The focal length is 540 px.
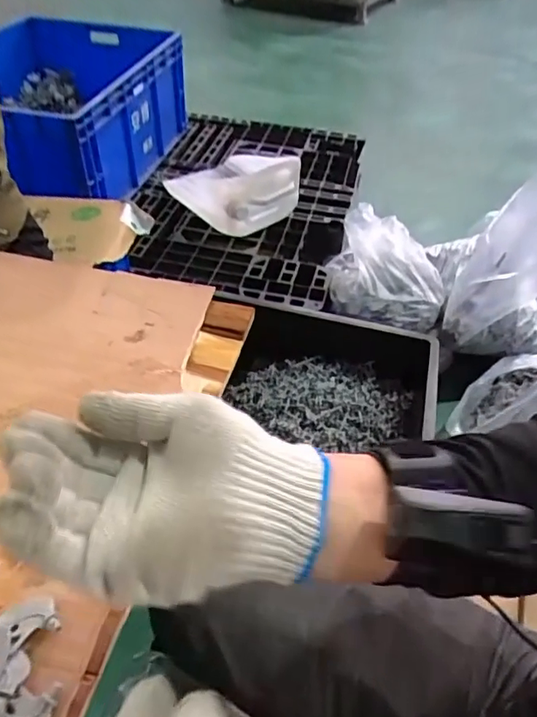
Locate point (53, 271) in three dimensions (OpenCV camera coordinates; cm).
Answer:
(-26.1, -10.5, 65.4)

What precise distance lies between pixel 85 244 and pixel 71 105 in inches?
36.87

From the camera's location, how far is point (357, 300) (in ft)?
4.094

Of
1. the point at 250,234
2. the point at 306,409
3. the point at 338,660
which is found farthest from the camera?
the point at 250,234

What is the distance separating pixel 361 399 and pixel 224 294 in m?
0.381

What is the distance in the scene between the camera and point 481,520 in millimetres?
244

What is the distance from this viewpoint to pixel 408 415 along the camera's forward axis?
108.3cm

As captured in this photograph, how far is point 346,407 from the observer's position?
1.034 metres

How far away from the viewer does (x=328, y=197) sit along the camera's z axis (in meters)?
1.734

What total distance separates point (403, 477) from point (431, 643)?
0.757 feet

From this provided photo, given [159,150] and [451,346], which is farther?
[159,150]

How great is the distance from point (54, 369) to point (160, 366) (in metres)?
0.109

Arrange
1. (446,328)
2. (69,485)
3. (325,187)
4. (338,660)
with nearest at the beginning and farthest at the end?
1. (69,485)
2. (338,660)
3. (446,328)
4. (325,187)

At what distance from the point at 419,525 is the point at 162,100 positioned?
1816 millimetres

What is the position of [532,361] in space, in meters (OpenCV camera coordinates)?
(0.538, 0.007, 1.097)

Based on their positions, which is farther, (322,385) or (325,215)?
(325,215)

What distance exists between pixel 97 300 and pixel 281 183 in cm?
102.0

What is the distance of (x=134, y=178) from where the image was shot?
1.629 meters

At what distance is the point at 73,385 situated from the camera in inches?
21.08

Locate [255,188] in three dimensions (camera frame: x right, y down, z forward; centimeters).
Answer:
(-3.6, -45.4, 143.8)

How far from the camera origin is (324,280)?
1.415 metres

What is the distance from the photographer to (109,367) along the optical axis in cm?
55.1

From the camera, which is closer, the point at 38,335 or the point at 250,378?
the point at 38,335
